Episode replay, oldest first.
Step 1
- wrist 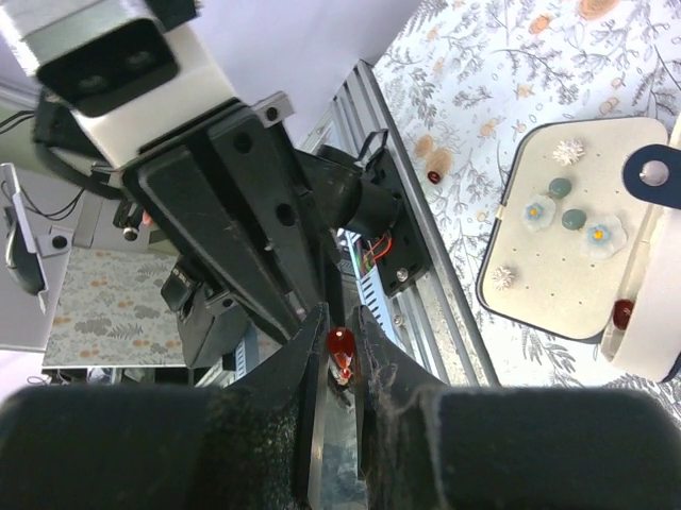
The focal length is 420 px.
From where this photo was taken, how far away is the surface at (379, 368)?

roughly 8.7 centimeters

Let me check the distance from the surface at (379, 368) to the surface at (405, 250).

roughly 38.3 centimeters

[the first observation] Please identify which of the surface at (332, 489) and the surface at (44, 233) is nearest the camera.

the surface at (332, 489)

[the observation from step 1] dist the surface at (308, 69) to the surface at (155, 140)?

roughly 56.4 centimeters

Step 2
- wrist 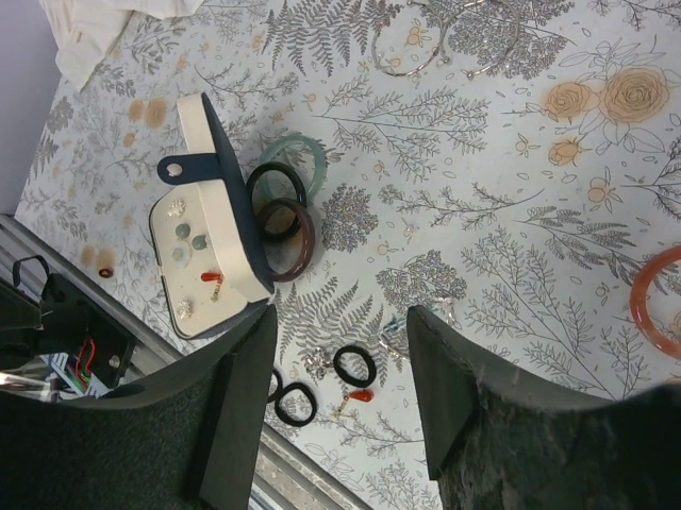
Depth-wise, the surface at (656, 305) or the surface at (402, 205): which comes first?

the surface at (656, 305)

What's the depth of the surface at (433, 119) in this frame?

roughly 34.8 centimeters

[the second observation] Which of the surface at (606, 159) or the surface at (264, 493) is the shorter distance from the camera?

the surface at (606, 159)

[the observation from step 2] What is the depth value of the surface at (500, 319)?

roughly 30.9 centimeters

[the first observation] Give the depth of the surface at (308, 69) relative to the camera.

roughly 66.5 centimeters

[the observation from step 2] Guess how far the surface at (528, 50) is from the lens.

roughly 31.7 centimeters

